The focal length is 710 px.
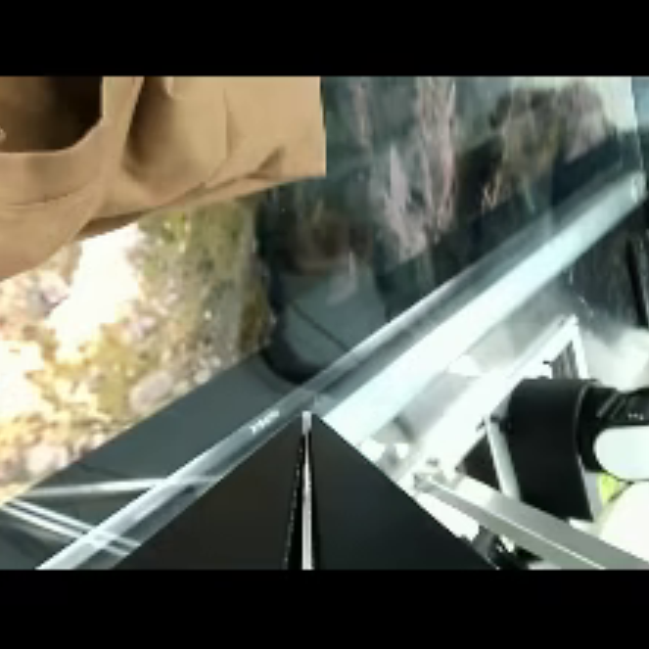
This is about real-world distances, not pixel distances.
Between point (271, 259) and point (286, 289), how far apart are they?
2.6 cm

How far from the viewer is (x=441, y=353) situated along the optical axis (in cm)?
66.6

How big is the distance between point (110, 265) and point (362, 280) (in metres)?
0.24

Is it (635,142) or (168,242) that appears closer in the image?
(168,242)

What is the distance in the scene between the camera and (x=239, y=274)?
1.624 feet

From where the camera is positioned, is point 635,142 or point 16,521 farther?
point 635,142

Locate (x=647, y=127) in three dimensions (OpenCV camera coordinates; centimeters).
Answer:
(49.8, -30.4, 110.7)

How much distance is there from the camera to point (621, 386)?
1009 mm

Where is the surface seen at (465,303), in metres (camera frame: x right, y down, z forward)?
(0.140, -0.020, 0.707)

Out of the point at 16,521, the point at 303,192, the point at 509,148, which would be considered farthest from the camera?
the point at 509,148

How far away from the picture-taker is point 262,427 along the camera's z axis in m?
0.51

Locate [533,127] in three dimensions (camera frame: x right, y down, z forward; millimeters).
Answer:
(240, -227, 824)

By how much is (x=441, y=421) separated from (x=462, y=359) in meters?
0.07

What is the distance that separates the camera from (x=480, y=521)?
0.54 meters

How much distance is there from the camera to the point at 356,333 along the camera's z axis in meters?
0.59

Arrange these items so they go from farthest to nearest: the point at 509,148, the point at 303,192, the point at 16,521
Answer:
1. the point at 509,148
2. the point at 303,192
3. the point at 16,521

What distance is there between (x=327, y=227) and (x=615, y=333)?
23.48 inches

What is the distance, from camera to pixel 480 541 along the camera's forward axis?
686 millimetres

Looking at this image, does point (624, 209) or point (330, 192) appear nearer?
point (330, 192)

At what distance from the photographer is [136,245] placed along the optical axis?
43.2cm

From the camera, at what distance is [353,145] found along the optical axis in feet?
1.92

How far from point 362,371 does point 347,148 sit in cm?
18.5

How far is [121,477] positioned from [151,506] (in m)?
0.03
